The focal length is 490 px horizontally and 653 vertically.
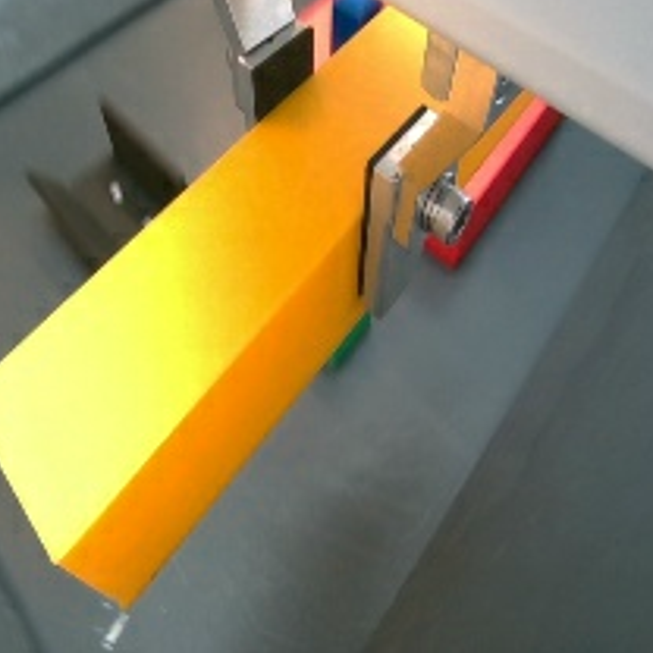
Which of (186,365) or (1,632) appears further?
(1,632)

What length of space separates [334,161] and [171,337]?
60 mm

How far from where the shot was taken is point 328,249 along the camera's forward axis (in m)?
0.13

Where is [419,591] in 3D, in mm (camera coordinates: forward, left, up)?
(286, -54, -116)

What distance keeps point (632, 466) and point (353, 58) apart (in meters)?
0.21

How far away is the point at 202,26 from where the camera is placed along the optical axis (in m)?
0.58

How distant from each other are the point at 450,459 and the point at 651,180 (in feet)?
0.92

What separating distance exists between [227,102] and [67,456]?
0.46 meters

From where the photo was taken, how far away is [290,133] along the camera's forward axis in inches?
5.67

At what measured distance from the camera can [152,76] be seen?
0.53 meters

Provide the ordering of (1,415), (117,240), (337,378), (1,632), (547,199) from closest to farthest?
(1,415)
(1,632)
(337,378)
(117,240)
(547,199)

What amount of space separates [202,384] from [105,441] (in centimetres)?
2.2

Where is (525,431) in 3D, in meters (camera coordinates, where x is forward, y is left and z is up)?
(0.325, -0.130, -0.052)

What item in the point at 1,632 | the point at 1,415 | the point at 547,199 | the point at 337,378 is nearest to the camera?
the point at 1,415

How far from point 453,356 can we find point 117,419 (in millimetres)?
312

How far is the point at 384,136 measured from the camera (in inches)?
5.81

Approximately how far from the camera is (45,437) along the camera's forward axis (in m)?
0.10

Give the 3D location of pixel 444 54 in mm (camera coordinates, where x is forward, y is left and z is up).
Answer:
(116, -28, 48)

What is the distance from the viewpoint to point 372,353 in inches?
15.02

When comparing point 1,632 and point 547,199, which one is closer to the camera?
point 1,632

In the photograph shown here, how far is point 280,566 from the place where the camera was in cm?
31.0

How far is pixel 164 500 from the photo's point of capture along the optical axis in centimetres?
11.3
